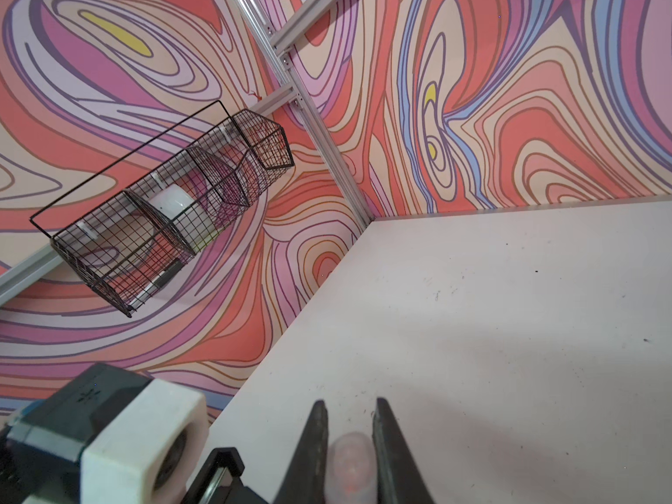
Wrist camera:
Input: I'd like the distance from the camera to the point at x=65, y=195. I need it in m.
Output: It's about 0.452 metres away.
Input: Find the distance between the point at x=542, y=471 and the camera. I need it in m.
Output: Maybe 0.260 metres.
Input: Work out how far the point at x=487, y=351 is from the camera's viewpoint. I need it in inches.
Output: 14.6 inches from the camera.
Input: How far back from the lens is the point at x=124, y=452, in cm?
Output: It's roughly 9.5 centimetres from the lens.
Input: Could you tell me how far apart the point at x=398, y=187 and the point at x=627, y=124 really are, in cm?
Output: Approximately 42.6 centimetres.
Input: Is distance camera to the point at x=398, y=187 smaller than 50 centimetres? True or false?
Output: false
